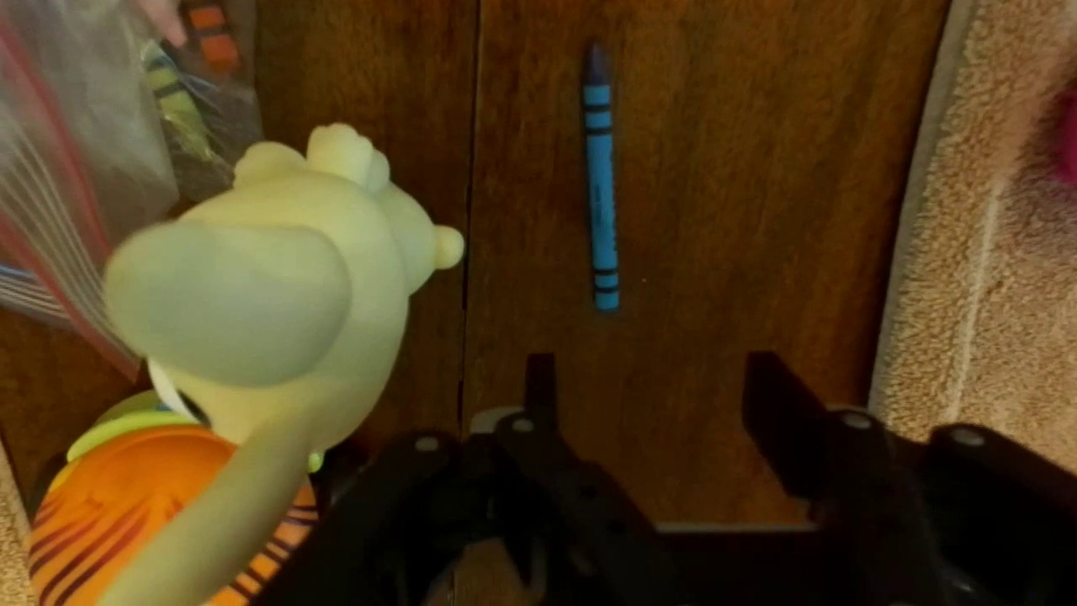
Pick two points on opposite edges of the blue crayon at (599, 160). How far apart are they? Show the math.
Real size ~ 8.6 cm
Opposite edges: (594, 45), (606, 311)
Size in the image = sqrt((606 - 594)**2 + (311 - 45)**2) = 266 px
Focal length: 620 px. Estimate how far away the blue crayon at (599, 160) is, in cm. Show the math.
Depth = focal length * real size / size in the image = 620 * 8.6 / 266 = 20.0 cm
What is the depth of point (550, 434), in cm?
12.2
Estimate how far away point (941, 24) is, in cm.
18.9
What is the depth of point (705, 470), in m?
0.256
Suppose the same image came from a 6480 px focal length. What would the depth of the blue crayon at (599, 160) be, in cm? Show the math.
Depth = focal length * real size / size in the image = 6480 * 8.6 / 266 = 209.5 cm
